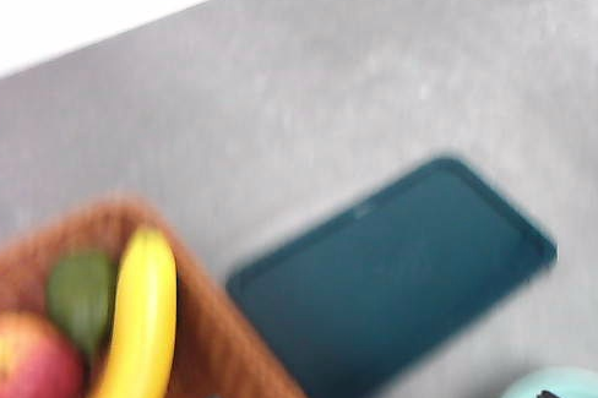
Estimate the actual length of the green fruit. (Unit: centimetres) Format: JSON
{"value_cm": 6.7}
